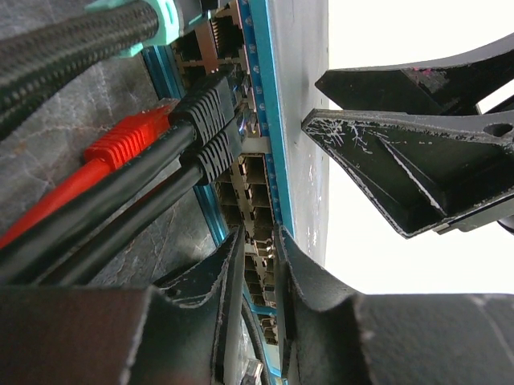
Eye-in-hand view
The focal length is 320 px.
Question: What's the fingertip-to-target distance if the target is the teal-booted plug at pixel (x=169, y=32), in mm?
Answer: approximately 100mm

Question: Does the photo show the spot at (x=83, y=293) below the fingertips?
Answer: yes

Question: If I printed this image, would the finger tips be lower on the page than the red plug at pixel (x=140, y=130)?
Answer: yes

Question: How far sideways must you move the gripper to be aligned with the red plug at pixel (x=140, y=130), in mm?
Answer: 31mm left

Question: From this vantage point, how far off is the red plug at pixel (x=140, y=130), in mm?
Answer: approximately 85mm

